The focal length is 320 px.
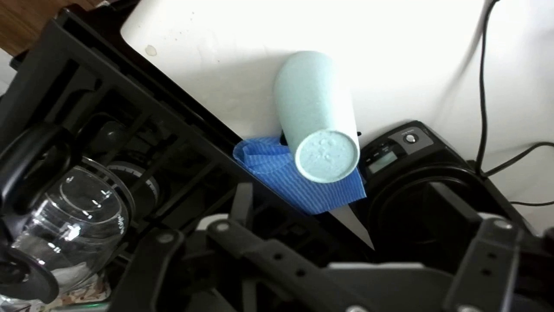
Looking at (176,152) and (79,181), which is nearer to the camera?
(79,181)

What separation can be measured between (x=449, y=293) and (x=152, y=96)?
378 millimetres

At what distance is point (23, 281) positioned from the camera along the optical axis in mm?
341

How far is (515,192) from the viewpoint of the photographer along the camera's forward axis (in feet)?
1.704

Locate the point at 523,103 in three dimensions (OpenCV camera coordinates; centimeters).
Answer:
(32.5, -7.3, 42.3)

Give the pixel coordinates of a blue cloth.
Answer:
(298, 182)

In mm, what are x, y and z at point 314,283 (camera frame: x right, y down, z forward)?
(9, 32, 80)

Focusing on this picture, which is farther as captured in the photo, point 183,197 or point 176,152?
point 183,197

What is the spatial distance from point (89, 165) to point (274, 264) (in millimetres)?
382

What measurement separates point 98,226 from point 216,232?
1.175ft

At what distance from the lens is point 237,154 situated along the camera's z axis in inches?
17.34

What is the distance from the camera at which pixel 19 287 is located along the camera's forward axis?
13.71 inches

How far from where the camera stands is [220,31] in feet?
1.185

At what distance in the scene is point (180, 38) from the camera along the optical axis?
36.4 centimetres

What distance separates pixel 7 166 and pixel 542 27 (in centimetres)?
59.2

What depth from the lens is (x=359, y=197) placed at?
1.431 ft

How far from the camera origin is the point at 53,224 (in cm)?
37.3
